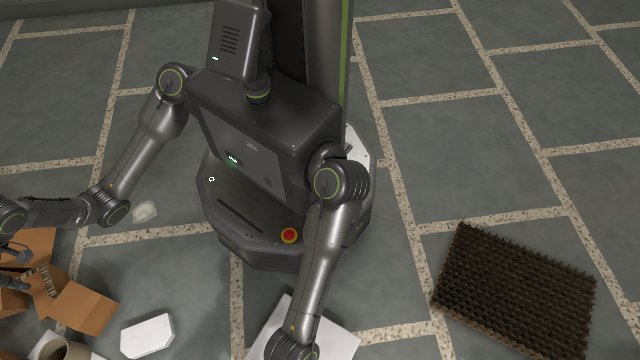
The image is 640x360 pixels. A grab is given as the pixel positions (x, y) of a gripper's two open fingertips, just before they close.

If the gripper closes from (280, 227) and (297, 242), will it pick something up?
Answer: Yes

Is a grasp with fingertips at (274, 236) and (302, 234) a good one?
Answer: Yes

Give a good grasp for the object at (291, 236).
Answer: [[277, 235], [299, 234]]

